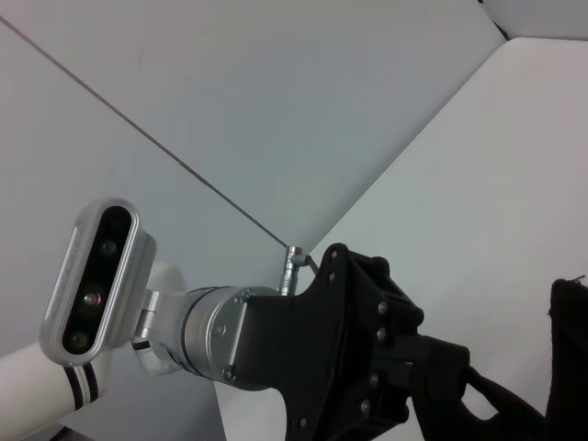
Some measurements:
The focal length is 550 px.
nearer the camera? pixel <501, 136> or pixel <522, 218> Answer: Pixel <522, 218>.
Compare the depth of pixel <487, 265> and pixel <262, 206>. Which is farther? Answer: Pixel <262, 206>.
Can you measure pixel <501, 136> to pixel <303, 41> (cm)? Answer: Approx. 26.2 cm.
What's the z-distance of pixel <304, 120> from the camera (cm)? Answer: Approx. 72.3 cm.
